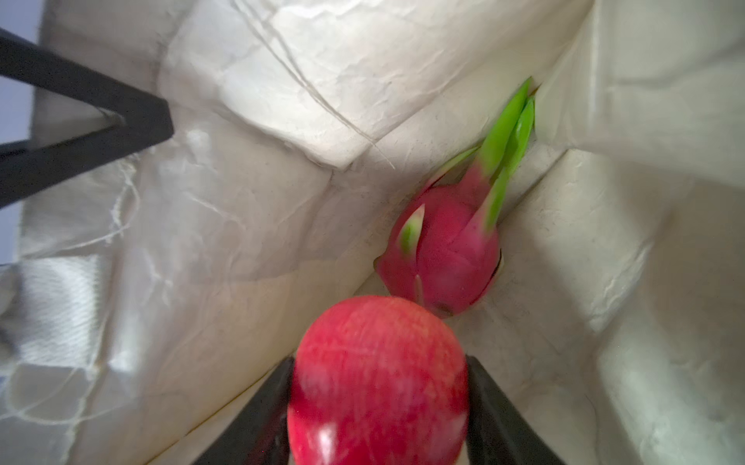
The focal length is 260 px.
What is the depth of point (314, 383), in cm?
7.6
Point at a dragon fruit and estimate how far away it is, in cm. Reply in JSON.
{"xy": [438, 265], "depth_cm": 18.3}
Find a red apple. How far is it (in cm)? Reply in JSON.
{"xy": [378, 407], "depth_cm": 7.0}
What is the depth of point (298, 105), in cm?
10.9
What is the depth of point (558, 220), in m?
0.202
